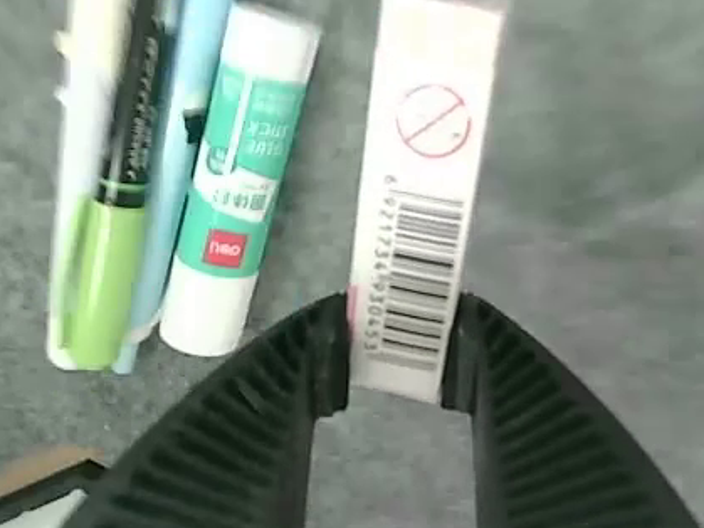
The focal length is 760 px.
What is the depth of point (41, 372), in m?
0.203
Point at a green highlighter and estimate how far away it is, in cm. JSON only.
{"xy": [126, 135], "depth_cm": 17.3}
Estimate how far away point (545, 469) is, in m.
0.093
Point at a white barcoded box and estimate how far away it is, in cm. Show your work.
Location: (424, 204)
Edge pixels: (359, 183), (472, 203)
Size in the image = sqrt((472 - 359)**2 + (203 - 183)**2) = 115 px
Physical size ~ 1.8 cm
Distance from the camera = focal length * physical size / size in the image = 760 * 1.8 / 115 = 11.9 cm
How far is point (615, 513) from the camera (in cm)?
8.5
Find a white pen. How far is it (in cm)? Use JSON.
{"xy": [93, 0], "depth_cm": 16.8}
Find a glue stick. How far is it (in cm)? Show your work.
Location: (239, 177)
Edge pixels: (198, 354), (278, 11)
Size in the image = sqrt((278 - 198)**2 + (354 - 11)**2) = 352 px
Physical size ~ 8.6 cm
Distance from the camera = focal length * physical size / size in the image = 760 * 8.6 / 352 = 18.6 cm
